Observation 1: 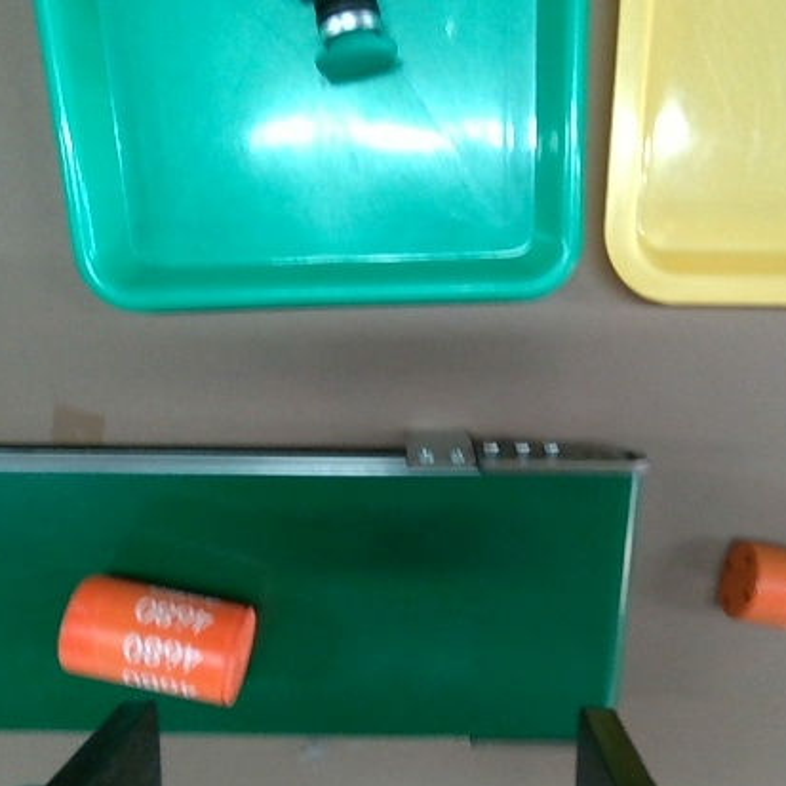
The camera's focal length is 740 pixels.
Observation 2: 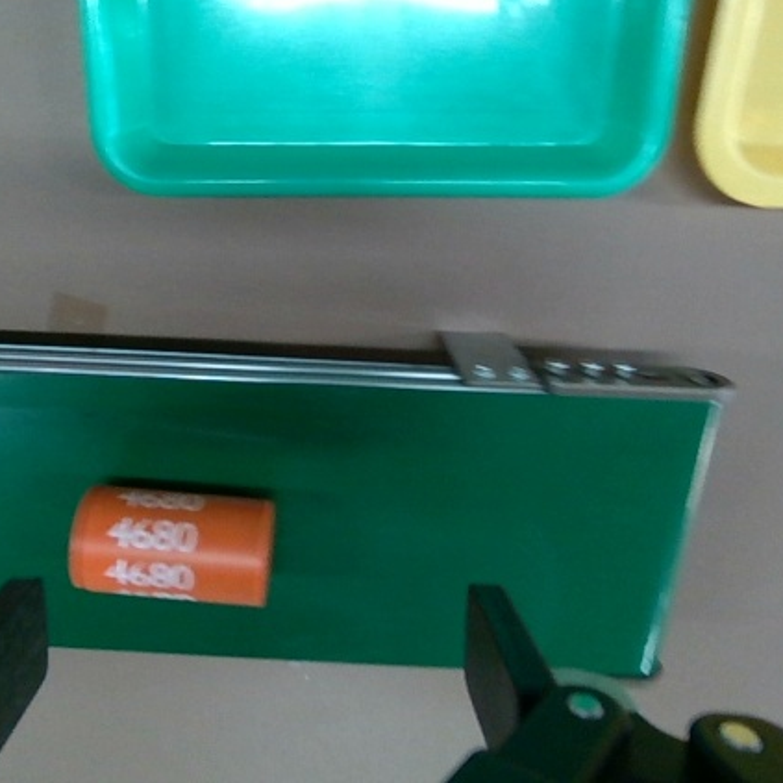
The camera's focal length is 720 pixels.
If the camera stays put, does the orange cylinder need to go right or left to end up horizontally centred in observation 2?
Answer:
right
